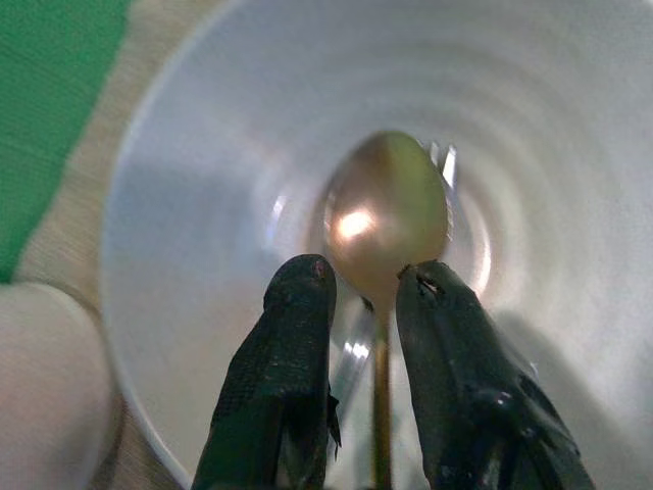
Input: how far past the spoon located at column 389, row 209 is pixel column 100, row 32, depth-wise
Report lengths in millimetres.
Output: 85
Input: Please identify which of pixel column 443, row 222 and pixel column 599, row 230 is nearest the camera.
Output: pixel column 599, row 230
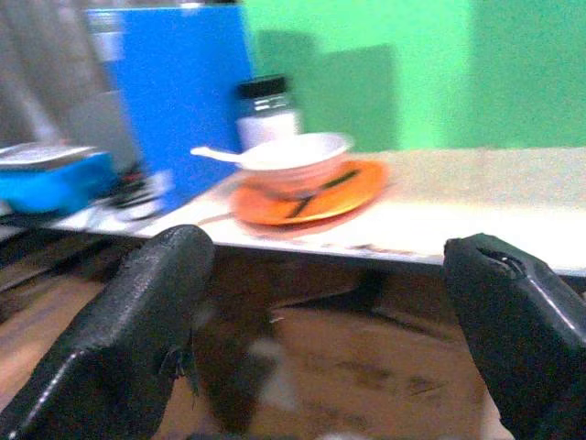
Input: Please identify which of pixel column 473, row 215 and the orange plate located at column 312, row 188 is nearest the camera.
Output: pixel column 473, row 215
